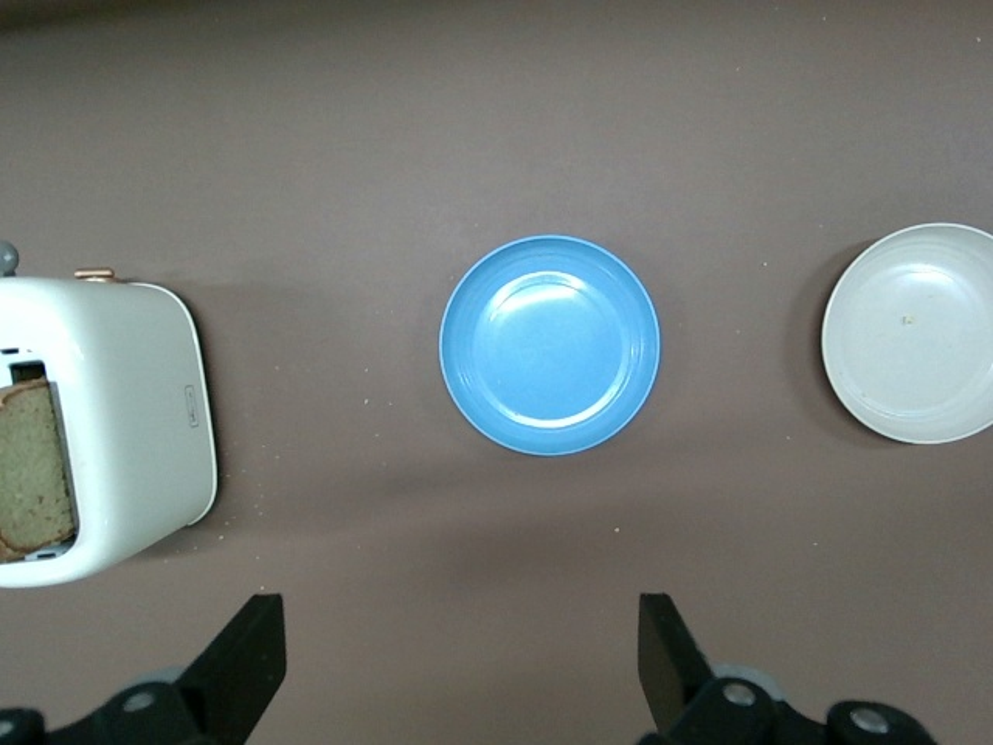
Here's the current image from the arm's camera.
<question>From this photo, how wide is the blue plate at (550, 345)?
1) 31cm
2) 20cm</question>
<answer>2</answer>
<question>Which is the far one, the bread slice at (36, 505) or the blue plate at (550, 345)?
1) the bread slice
2) the blue plate</question>
<answer>2</answer>
